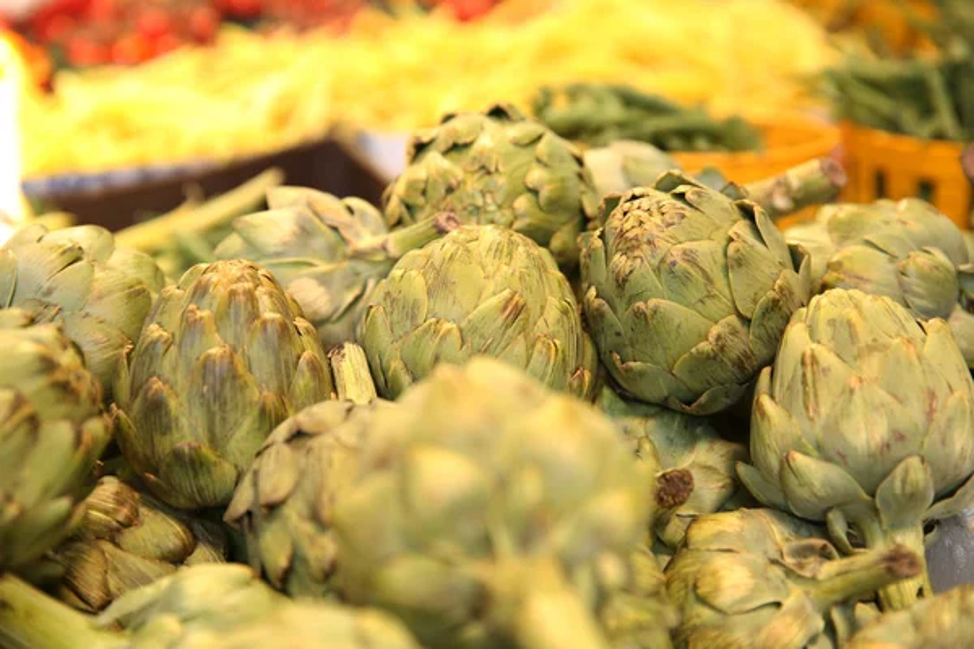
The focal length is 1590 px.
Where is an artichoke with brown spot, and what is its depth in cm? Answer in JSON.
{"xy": [689, 292], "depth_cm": 61.4}
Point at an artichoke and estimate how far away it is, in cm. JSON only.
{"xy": [305, 489], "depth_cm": 52.9}
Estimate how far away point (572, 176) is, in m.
0.714
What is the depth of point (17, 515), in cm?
51.0
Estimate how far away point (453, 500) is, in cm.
44.8
